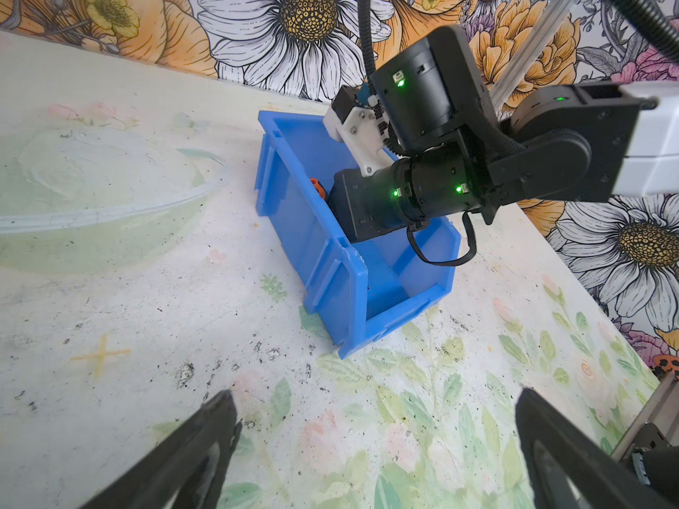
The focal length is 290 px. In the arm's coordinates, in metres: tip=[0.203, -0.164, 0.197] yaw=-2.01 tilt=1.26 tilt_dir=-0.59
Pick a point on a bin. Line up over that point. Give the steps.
Bin: at (333, 282)
Where the gripper would land: (271, 484)
Offset right in the image ≈ 0.011 m
Offset up in the image ≈ 0.131 m
Image right, in the arm's axes = (cos(yaw), sin(yaw)) = (cos(-2.01), sin(-2.01)) = (-0.425, -0.905)
Image up, in the arm's axes = (-sin(yaw), cos(yaw)) = (0.905, -0.425)
Move = offset right × image right + offset up × image up = 0.011 × (-0.425, -0.905) + 0.131 × (0.905, -0.425) = (0.114, -0.066) m
Target = tip + move = (0.203, -0.164) + (0.114, -0.066) = (0.317, -0.230) m
Distance to move = √(0.114² + (-0.066)²) = 0.132 m
Already lined up (within 0.02 m)? 0.132 ≥ 0.02, so no
